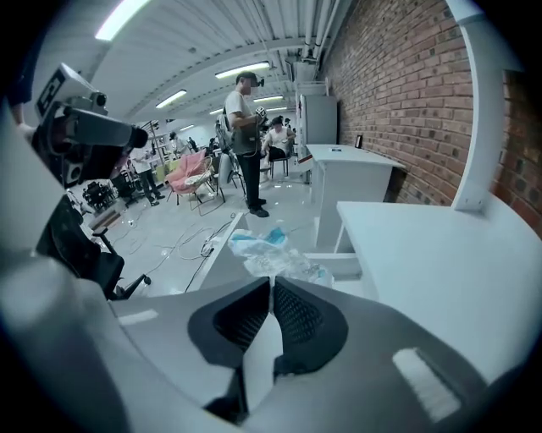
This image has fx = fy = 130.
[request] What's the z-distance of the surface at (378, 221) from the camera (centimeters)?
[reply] That's 17.0 centimeters.
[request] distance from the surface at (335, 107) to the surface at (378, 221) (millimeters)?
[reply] Close to 2231 millimeters.
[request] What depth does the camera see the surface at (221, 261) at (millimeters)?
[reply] I'd say 187 millimeters.
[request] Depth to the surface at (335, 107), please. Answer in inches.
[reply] Estimated at 58.4 inches.
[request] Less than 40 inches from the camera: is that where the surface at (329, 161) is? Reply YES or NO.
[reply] YES.
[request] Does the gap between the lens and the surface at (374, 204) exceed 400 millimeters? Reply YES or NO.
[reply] NO.
